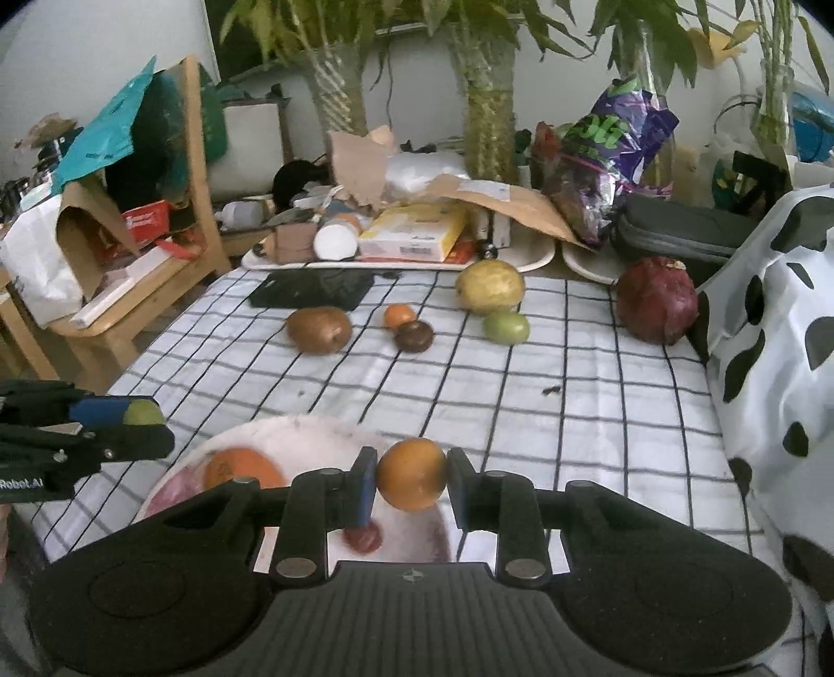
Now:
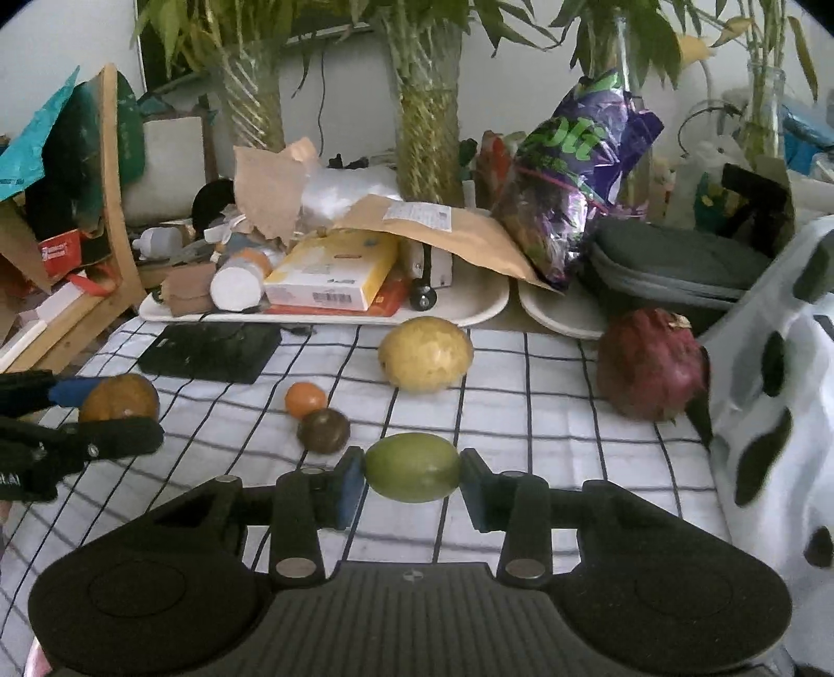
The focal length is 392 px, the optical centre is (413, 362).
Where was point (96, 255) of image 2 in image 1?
[181, 224]
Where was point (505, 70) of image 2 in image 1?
[555, 67]
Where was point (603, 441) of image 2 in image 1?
[622, 353]
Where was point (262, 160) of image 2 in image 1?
[351, 142]
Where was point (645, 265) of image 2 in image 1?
[656, 228]
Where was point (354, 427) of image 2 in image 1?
[436, 337]
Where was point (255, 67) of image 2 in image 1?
[341, 65]
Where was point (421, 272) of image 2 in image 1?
[486, 234]
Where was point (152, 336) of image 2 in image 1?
[257, 281]
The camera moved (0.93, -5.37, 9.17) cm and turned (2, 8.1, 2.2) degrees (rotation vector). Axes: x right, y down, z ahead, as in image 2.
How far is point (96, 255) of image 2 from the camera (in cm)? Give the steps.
Same point in image 1: (181, 224)
Lens distortion: too large to triangulate
Estimated depth ≈ 60.8 cm
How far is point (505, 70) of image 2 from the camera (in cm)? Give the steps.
Same point in image 1: (555, 67)
Lens distortion: too large to triangulate
Estimated depth ≈ 67.8 cm
